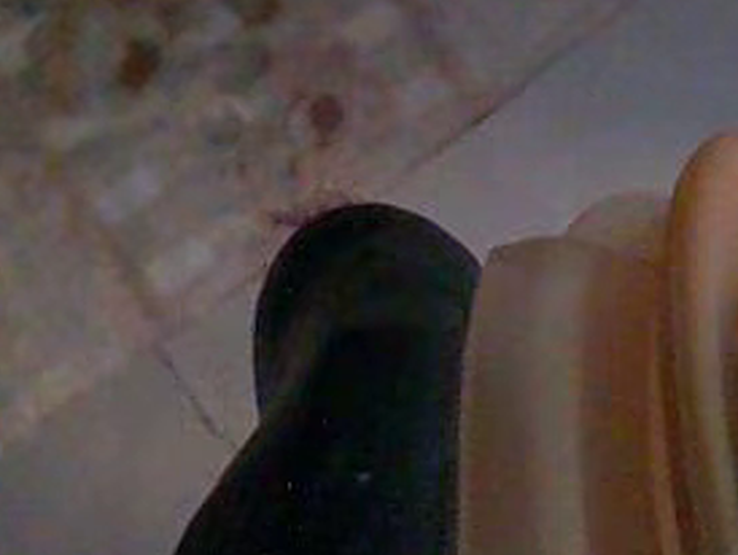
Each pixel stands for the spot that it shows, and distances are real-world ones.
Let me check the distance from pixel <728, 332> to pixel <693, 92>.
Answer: 24.9 inches.
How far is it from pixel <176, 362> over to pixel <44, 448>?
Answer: 3.7 inches.
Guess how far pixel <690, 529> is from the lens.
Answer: 2.6 inches.
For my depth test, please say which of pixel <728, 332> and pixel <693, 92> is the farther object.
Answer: Pixel <693, 92>.
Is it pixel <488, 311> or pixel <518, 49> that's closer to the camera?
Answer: Pixel <488, 311>.
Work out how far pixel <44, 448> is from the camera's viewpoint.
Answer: 27.9 inches.
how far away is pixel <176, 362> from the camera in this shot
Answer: 27.6 inches.
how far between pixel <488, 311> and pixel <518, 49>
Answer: 24.0 inches.
